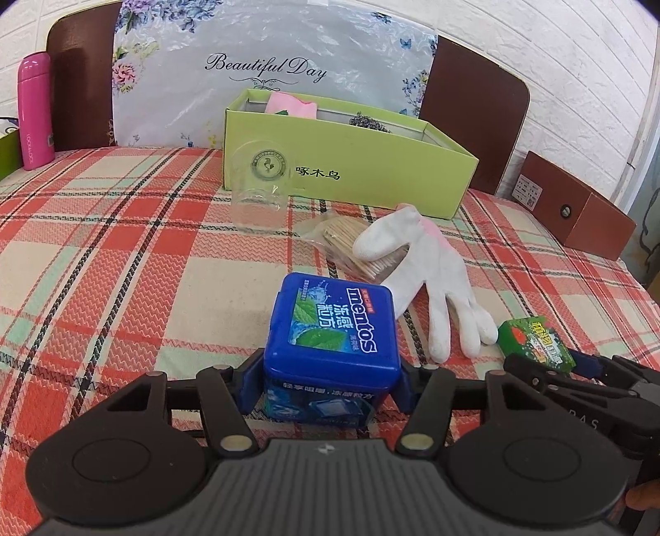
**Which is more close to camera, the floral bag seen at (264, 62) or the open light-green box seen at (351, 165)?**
the open light-green box

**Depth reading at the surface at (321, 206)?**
around 31.0cm

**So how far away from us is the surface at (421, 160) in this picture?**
around 29.7cm

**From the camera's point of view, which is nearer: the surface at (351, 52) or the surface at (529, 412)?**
the surface at (529, 412)

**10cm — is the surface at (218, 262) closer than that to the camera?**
nope

